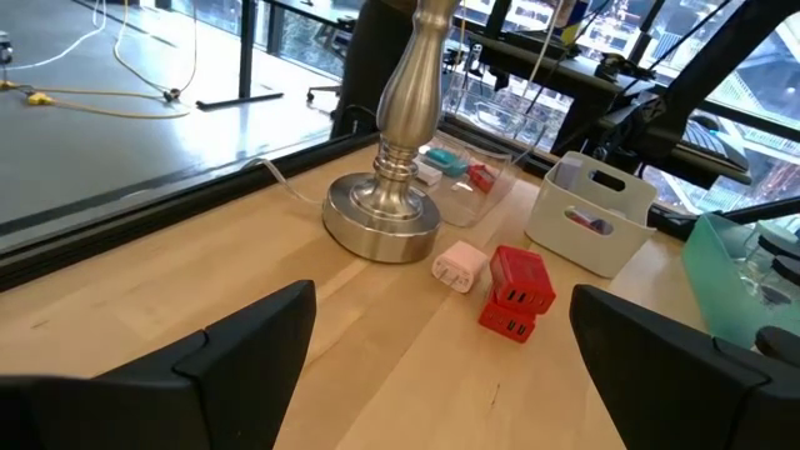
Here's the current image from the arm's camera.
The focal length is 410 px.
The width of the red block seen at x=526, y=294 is 4.7 centimetres.
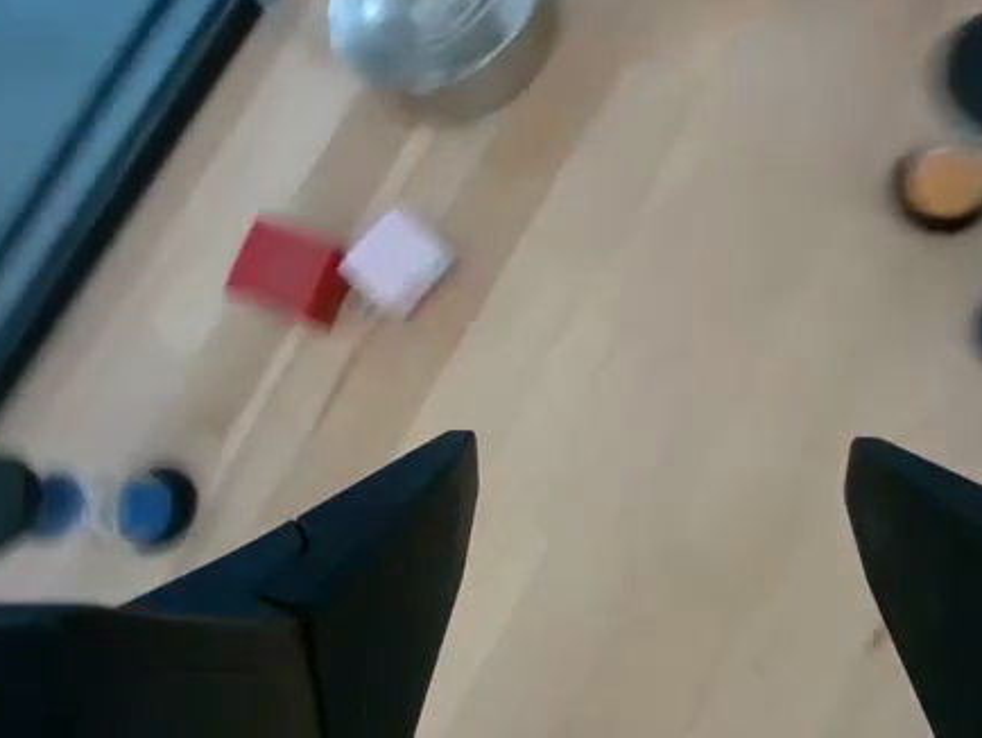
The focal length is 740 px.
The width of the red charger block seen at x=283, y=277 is 4.3 centimetres.
